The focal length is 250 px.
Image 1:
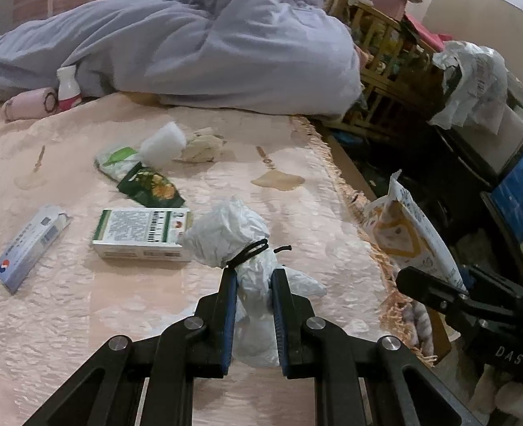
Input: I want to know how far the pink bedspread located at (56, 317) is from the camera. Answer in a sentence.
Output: The pink bedspread located at (56, 317) sits 15.9 centimetres from the camera.
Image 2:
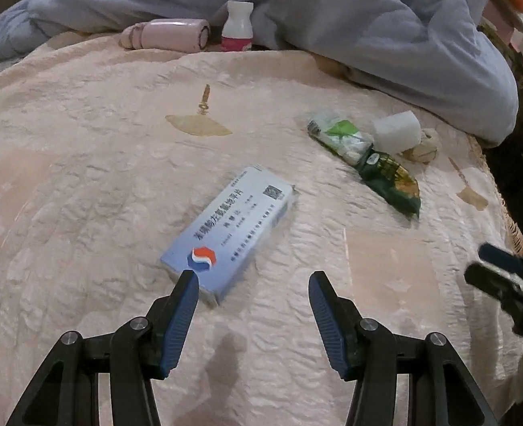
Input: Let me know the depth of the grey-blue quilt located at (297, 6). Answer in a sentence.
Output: The z-distance from the camera to the grey-blue quilt located at (297, 6) is 26.6 centimetres.
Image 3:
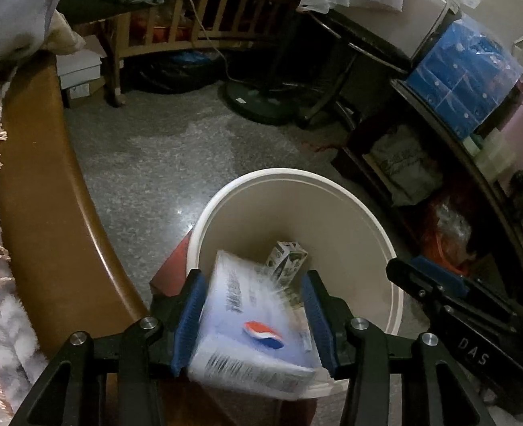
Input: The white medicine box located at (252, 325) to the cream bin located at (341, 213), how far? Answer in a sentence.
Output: The direct distance between the white medicine box located at (252, 325) and the cream bin located at (341, 213) works out to 27.3 centimetres.
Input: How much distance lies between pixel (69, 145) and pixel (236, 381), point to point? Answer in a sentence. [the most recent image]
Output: The Euclidean distance from pixel (69, 145) to pixel (236, 381) measures 18.7 centimetres.
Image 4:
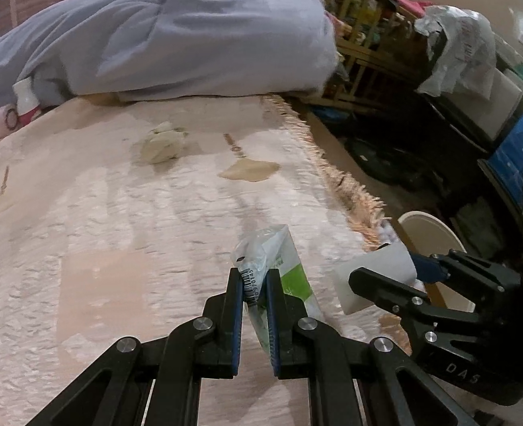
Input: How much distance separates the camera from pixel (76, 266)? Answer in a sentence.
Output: In camera coordinates, pixel (76, 266) has a depth of 19.1 centimetres.
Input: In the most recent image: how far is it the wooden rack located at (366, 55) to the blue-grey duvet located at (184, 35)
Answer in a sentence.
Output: From the wooden rack located at (366, 55) to the blue-grey duvet located at (184, 35) it is 96.4 centimetres.
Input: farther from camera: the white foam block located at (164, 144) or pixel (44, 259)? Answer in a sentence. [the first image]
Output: Of the white foam block located at (164, 144) and pixel (44, 259), the more distant from the viewpoint is the white foam block located at (164, 144).
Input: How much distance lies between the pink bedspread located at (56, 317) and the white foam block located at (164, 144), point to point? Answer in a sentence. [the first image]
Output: The real-world distance between the pink bedspread located at (56, 317) and the white foam block located at (164, 144) is approximately 23.8 centimetres.
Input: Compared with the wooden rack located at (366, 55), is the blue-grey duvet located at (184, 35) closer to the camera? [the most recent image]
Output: Yes
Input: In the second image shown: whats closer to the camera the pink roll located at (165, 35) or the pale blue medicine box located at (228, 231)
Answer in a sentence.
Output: Comparing the pink roll located at (165, 35) with the pale blue medicine box located at (228, 231), the nearer to the camera is the pale blue medicine box.
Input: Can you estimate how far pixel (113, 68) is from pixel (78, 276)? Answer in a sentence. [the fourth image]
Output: The real-world distance between pixel (78, 276) and pixel (113, 68) is approximately 27.9 centimetres.
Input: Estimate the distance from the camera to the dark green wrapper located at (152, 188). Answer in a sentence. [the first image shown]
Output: The range from the camera to the dark green wrapper located at (152, 188) is 27.4 centimetres.
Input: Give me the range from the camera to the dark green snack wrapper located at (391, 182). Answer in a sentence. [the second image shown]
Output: The dark green snack wrapper located at (391, 182) has a depth from the camera of 23.3 centimetres.
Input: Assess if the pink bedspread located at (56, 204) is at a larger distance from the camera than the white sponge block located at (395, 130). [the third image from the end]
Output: No
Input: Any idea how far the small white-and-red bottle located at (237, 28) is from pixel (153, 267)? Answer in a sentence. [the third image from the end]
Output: The small white-and-red bottle located at (237, 28) and pixel (153, 267) are 34.8 centimetres apart.
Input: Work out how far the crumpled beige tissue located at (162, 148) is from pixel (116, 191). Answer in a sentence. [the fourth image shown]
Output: As the crow flies, the crumpled beige tissue located at (162, 148) to pixel (116, 191) is 7.5 centimetres.
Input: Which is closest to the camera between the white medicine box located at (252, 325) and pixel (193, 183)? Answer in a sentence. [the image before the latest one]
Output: Of the white medicine box located at (252, 325) and pixel (193, 183), nearest the camera position is the white medicine box located at (252, 325).
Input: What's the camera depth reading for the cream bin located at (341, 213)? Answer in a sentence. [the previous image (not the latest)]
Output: The range from the camera to the cream bin located at (341, 213) is 33.5 centimetres.
